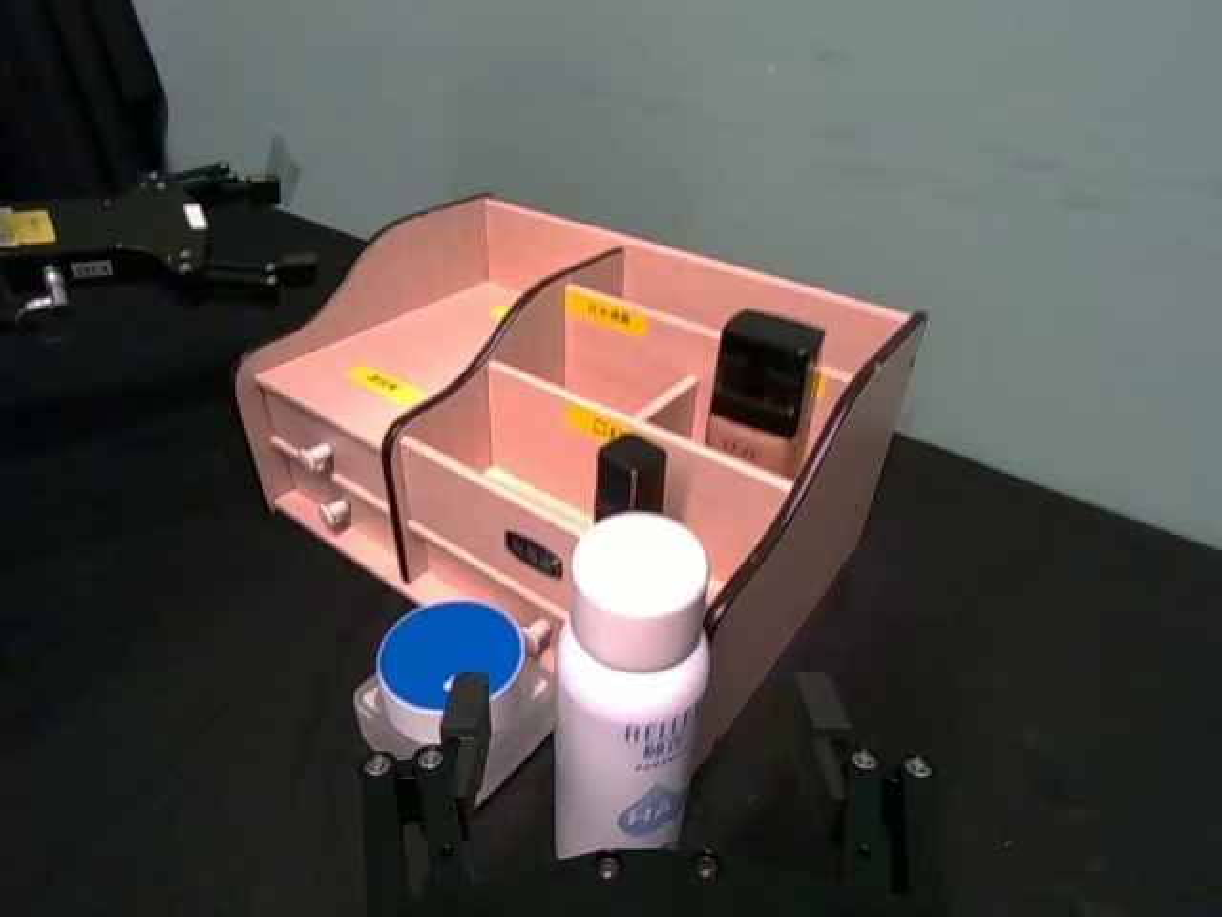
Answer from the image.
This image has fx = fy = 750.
the white cap camera distance - 190 millimeters.
gripper opening for the white cap - 32 millimeters.
larger camera distance the blue lid or the white bottle - The blue lid.
